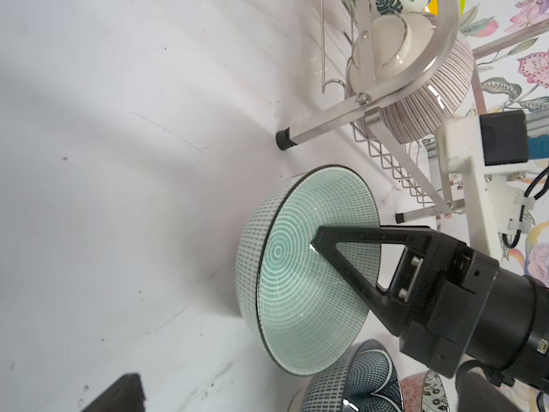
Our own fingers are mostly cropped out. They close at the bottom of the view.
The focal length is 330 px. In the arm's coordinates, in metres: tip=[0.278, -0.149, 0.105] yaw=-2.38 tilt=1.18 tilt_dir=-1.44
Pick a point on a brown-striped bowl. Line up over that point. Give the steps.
Brown-striped bowl: pixel (430, 95)
Spot straight below the gripper: (116, 381)
Error right in the picture ≈ 0.146 m
Error up in the picture ≈ 0.185 m
Picture right, in the arm's axes = (cos(yaw), sin(yaw)) = (cos(-2.38), sin(-2.38)) = (-0.724, -0.690)
Picture up, in the arm's axes = (-sin(yaw), cos(yaw)) = (0.690, -0.724)
Move = error right · picture right + error up · picture up = 0.146 · (-0.724, -0.690) + 0.185 · (0.690, -0.724) = (0.022, -0.235) m
Target = tip + move = (0.278, -0.149) + (0.022, -0.235) = (0.300, -0.384) m
Distance to move = √(0.022² + (-0.235)²) = 0.236 m
Already lined up (within 0.02 m)? 0.236 ≥ 0.02, so no
